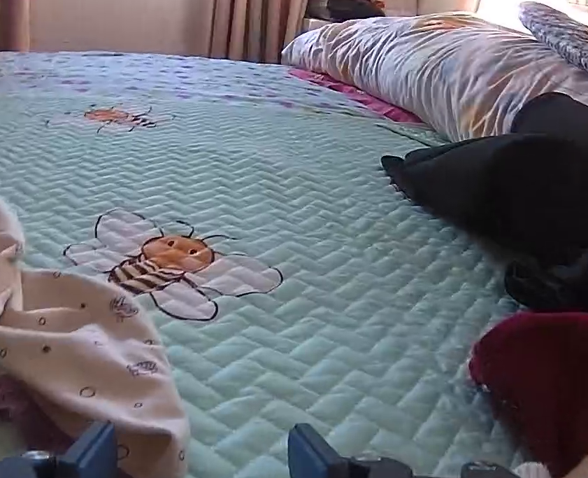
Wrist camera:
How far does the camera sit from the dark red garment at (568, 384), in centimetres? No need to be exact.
20 centimetres.

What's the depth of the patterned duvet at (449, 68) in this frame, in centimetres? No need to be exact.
79 centimetres.

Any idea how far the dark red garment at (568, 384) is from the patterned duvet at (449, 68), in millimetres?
700 millimetres.

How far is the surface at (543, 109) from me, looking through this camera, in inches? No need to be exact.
16 inches.

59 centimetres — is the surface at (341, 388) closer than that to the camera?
Yes.

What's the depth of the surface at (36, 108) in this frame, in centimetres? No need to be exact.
68 centimetres.

